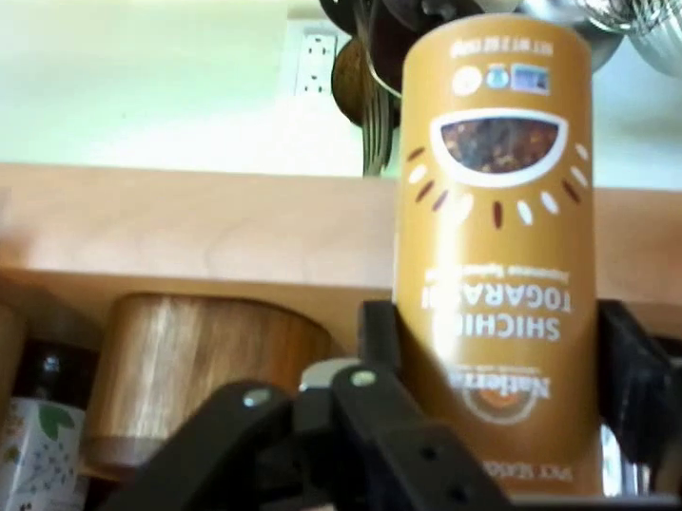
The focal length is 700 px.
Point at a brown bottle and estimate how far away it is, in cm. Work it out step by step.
Pixel: (496, 230)
Endpoints: (394, 258), (594, 253)
Apparent size = √((594 − 394)² + (258 − 253)²) = 200 px
Physical size ≈ 4.5 cm
Distance from the camera = focal length × physical size / apparent size = 700 × 4.5 / 200 = 15.8 cm
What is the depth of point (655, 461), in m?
0.13
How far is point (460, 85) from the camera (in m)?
0.16
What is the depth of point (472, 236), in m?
0.15
